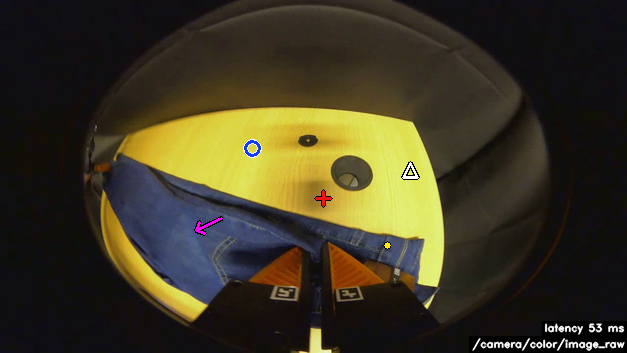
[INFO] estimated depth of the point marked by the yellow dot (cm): 14.9
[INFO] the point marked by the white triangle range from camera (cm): 23.0
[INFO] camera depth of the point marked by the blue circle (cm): 23.3
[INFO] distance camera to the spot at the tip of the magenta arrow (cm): 14.7
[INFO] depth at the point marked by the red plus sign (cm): 20.3
